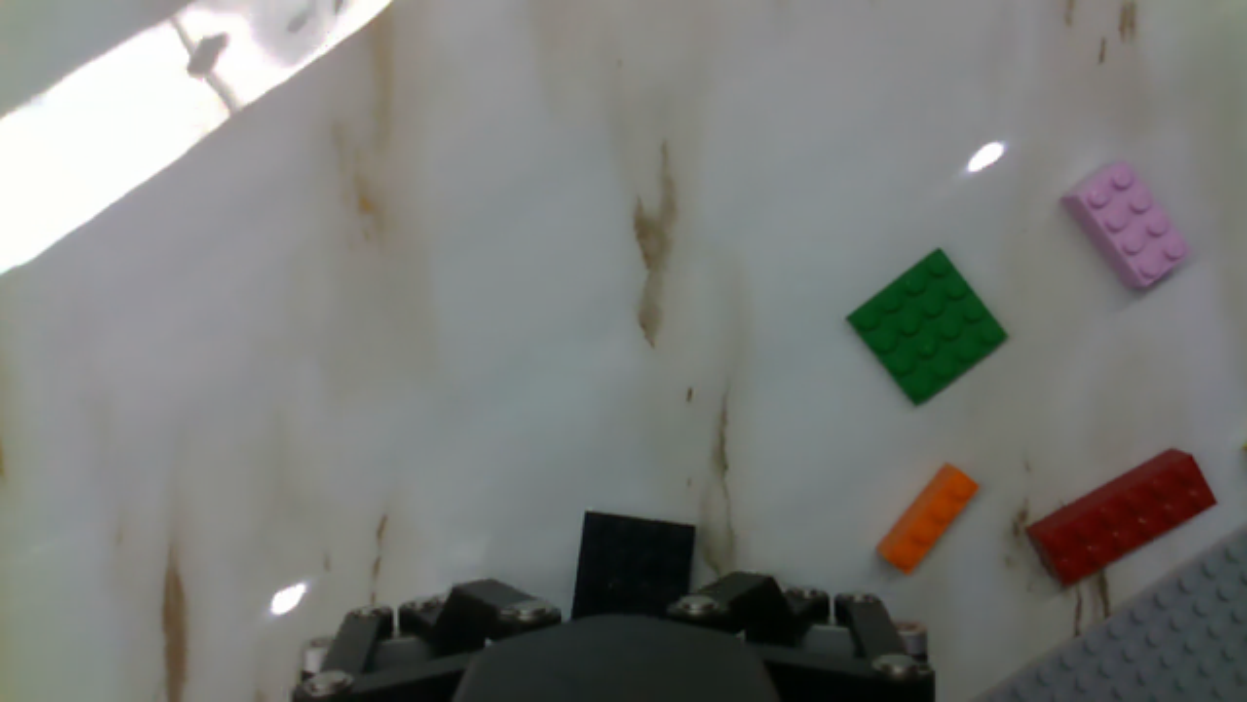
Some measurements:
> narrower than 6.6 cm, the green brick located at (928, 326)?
yes
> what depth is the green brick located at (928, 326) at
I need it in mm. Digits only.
246
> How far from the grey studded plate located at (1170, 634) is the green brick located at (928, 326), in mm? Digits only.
113
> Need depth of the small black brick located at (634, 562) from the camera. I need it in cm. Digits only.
24.6
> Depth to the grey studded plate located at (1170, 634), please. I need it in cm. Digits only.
25.3
